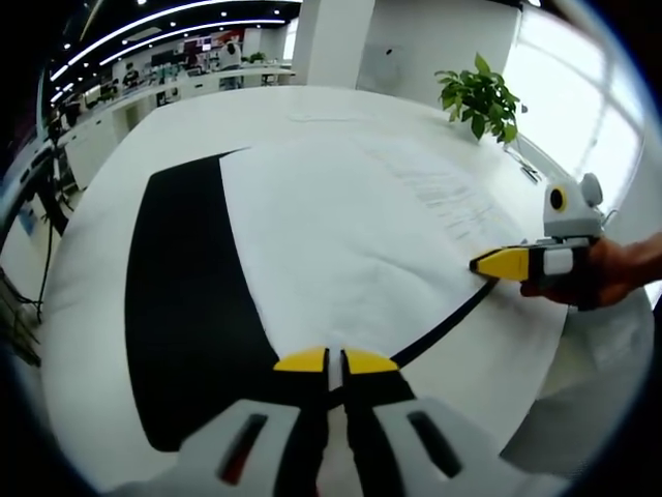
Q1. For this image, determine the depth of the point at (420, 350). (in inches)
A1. 5.2 inches

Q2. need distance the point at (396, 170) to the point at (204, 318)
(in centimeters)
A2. 28.0 centimeters

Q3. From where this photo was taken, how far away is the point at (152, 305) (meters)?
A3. 0.115 meters

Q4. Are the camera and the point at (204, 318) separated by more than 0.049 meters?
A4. Yep

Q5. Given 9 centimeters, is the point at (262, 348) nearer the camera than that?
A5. Nope

